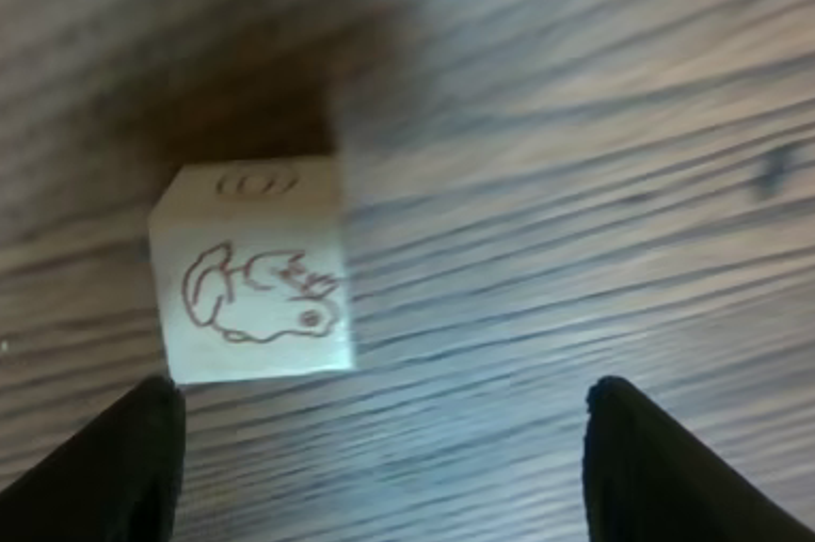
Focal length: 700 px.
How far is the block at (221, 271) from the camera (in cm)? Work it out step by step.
Actual size ≈ 2.9 cm
Endpoints: (157, 277), (342, 262)
Apparent size = √((342 - 157)² + (277 - 262)²) = 186 px
Depth = focal length × actual size / apparent size = 700 × 2.9 / 186 = 10.9 cm
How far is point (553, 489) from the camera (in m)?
0.160
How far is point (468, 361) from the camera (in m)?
0.149
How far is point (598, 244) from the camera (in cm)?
14.3
